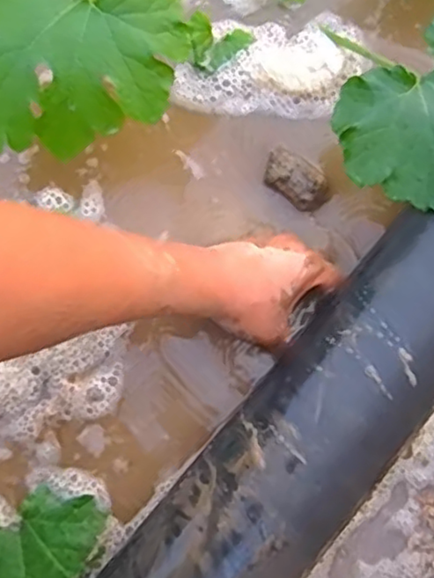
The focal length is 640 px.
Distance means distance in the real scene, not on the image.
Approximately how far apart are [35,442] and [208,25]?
1.347ft

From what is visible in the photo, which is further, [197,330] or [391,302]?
[197,330]

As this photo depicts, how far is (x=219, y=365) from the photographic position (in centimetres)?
55.6

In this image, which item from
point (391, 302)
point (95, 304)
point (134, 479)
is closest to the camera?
point (95, 304)

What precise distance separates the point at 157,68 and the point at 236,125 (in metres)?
0.122

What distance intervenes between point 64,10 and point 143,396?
32.3 cm

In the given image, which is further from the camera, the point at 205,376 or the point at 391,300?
the point at 205,376

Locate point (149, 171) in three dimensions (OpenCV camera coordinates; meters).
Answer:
(-0.067, -0.118, 0.633)

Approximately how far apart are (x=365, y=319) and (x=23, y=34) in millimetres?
348

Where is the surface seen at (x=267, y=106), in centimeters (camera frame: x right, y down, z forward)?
(4.8, -17.3, 59.4)

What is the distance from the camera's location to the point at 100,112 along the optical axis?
0.513 metres

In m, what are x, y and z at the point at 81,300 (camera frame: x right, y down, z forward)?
(-0.080, 0.006, 0.385)

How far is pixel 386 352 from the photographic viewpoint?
18.52 inches

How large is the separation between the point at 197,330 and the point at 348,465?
0.172 meters

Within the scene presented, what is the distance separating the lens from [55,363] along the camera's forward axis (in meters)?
0.562

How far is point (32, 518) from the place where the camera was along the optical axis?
0.544 metres

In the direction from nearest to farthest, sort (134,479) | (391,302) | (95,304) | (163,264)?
(95,304), (163,264), (391,302), (134,479)

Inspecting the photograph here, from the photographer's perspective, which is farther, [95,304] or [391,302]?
[391,302]

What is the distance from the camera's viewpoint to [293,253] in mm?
526

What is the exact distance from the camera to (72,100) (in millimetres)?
505

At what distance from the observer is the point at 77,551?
1.756ft

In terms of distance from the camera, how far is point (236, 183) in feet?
1.925

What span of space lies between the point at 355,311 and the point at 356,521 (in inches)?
6.79
